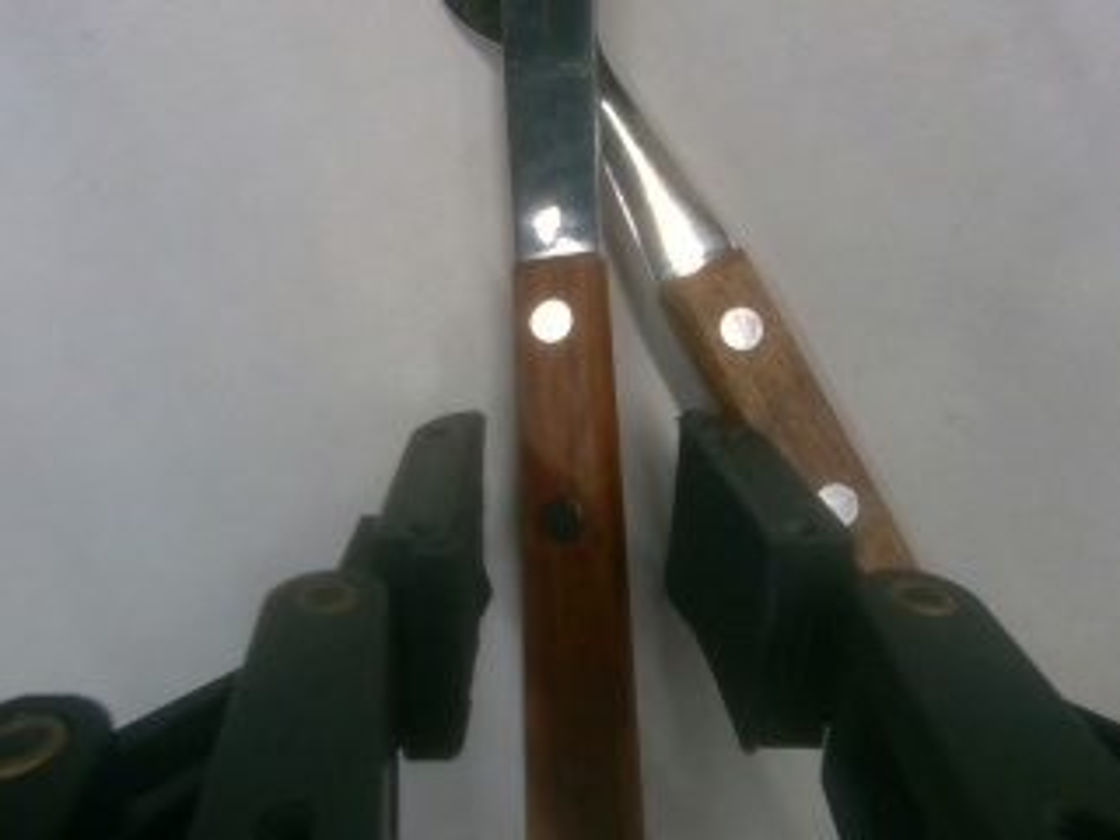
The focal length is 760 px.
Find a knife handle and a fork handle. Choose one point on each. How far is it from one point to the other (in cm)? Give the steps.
Knife handle: at (568, 579), depth ≈ 10.2 cm
Fork handle: at (764, 376), depth ≈ 10.3 cm
Offset across the image ≈ 3.8 cm
Depth offset = 10.3 - 10.2 = 0.1 cm
Total distance = √(offset across the image² + depth offset²) = √(3.8² + 0.1²) = 3.8 cm
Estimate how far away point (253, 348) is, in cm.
12.0
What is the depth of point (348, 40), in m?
0.125
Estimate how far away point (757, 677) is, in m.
0.072
